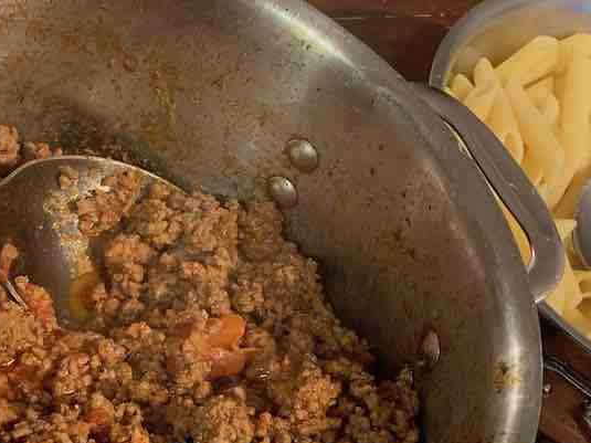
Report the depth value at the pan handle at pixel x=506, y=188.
57.0 centimetres
